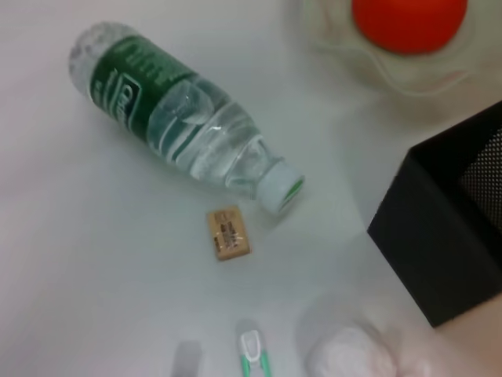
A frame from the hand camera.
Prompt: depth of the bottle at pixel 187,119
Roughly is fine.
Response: 29 centimeters.

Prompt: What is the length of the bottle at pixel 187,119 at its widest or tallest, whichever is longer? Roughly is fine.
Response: 18 centimeters.

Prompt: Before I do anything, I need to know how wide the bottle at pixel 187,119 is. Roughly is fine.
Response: 6 centimeters.

